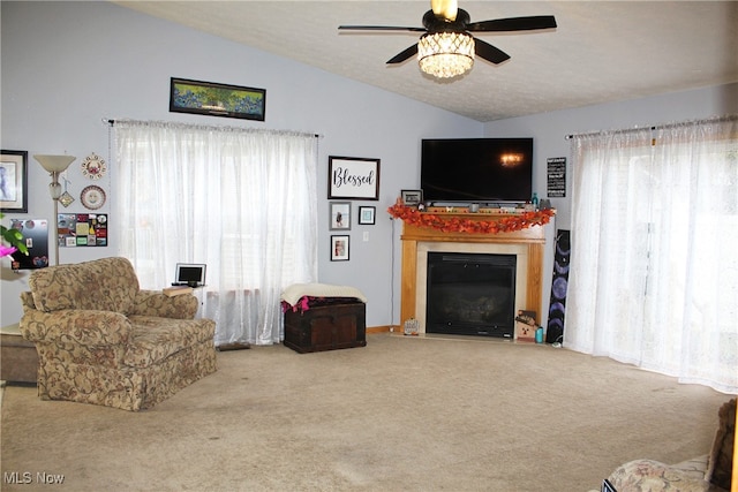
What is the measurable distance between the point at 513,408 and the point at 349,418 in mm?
1255

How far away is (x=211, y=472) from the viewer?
10.4 ft

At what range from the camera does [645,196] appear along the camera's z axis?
5.57 metres

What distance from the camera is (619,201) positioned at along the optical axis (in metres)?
5.80

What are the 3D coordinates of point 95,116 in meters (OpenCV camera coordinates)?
(-2.67, -1.26, 5.59)

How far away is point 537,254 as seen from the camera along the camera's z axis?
6.65 meters

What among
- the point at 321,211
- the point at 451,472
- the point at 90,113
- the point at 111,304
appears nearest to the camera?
the point at 451,472

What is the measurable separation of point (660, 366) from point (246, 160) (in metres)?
4.62

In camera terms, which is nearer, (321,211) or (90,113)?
(90,113)

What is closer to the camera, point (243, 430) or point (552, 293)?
point (243, 430)

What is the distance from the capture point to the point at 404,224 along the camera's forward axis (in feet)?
22.9

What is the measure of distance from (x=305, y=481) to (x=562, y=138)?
488 cm

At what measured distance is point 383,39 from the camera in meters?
5.13

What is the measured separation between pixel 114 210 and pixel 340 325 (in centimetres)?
255

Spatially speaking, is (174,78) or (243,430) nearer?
(243,430)

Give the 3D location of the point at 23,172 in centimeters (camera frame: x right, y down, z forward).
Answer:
(-323, -69, 537)

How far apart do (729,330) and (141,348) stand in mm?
4746

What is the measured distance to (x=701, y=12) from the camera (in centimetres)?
355

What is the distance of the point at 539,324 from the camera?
6.64 meters

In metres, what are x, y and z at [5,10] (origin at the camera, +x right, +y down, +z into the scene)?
(-3.31, -2.14, 5.22)

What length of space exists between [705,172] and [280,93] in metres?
4.28

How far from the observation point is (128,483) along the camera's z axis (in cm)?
303

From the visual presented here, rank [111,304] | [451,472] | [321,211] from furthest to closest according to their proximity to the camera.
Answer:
1. [321,211]
2. [111,304]
3. [451,472]
